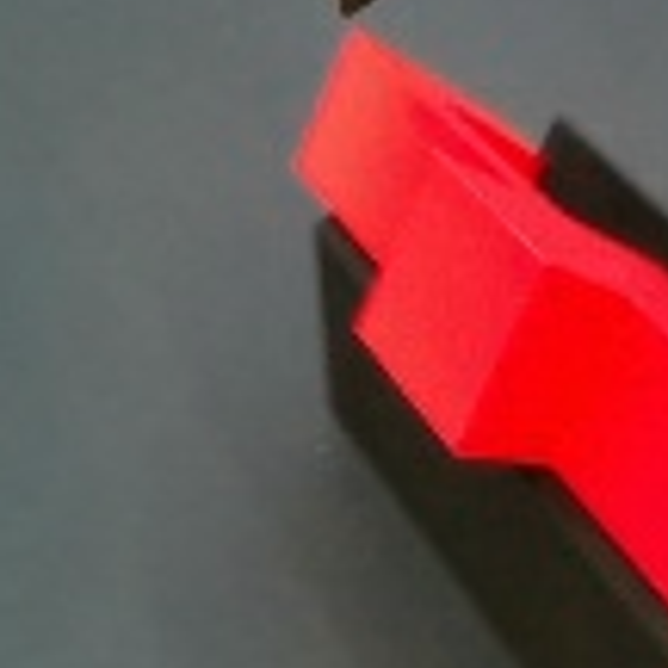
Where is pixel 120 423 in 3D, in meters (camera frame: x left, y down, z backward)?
(0.056, 0.018, -0.274)

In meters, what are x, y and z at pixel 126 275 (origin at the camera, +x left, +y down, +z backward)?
(0.061, -0.013, -0.306)

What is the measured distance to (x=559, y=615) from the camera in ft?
0.649

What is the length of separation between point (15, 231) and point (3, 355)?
0.135 feet

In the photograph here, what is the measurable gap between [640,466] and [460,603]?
70mm

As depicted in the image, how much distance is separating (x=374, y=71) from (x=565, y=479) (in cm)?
8.9

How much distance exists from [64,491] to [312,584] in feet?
0.224

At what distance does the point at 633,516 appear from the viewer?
178 millimetres

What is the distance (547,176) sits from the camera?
275 mm

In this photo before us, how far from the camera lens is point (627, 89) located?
1.135 feet

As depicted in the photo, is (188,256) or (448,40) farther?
(448,40)

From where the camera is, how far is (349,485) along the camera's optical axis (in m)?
0.256

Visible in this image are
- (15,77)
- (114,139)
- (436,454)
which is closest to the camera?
(436,454)

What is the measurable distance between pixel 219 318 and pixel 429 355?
13.0 cm

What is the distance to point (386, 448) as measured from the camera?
0.245 m

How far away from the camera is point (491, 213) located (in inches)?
6.54

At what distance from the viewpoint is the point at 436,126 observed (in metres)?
0.218

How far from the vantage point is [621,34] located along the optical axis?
36.6cm

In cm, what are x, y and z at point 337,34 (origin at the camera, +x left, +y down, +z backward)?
(-0.2, -8.6, -37.3)

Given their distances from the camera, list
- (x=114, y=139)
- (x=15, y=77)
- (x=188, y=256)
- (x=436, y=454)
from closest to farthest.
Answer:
(x=436, y=454) → (x=188, y=256) → (x=114, y=139) → (x=15, y=77)

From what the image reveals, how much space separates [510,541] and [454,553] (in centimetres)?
2.8

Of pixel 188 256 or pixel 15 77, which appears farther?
pixel 15 77

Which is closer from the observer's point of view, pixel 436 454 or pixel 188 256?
pixel 436 454
